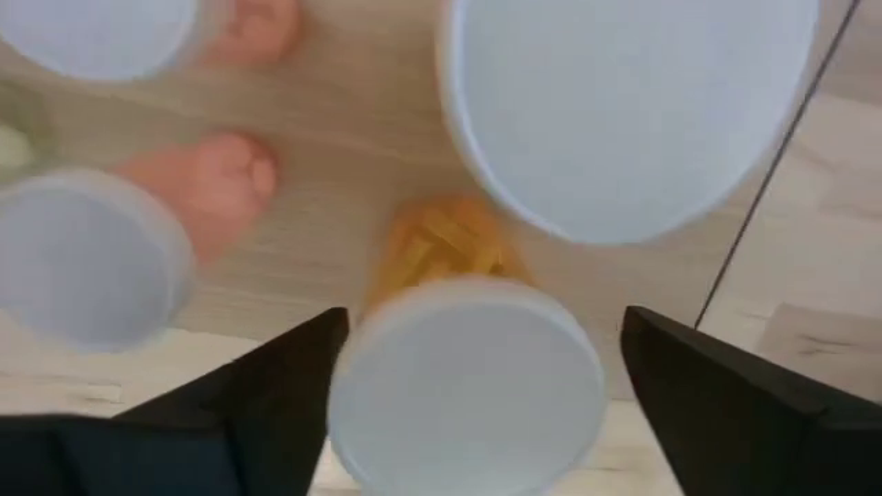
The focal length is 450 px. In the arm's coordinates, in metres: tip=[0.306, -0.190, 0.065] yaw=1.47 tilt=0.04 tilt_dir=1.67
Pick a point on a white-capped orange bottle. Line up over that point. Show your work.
White-capped orange bottle: pixel (466, 372)
Going straight down, the gripper lands at: (488, 326)
Error right in the image: about -0.008 m
Error up in the image: about 0.012 m (measured parallel to the ground, though from here the point appears below the landing spot)
Image right, in the arm's axes = (cos(yaw), sin(yaw)) = (cos(1.47), sin(1.47)) = (0.101, 0.995)
Image up, in the arm's axes = (-sin(yaw), cos(yaw)) = (-0.995, 0.101)
Move = error right * image right + error up * image up = -0.008 * (0.101, 0.995) + 0.012 * (-0.995, 0.101) = (-0.013, -0.007) m
Goal = tip + move = (0.306, -0.190) + (-0.013, -0.007) = (0.293, -0.197) m
Distance to move = sqrt((-0.013)^2 + (-0.007)^2) = 0.015 m
Lined up before the move (within 0.02 m)? 0.015 < 0.02, so yes
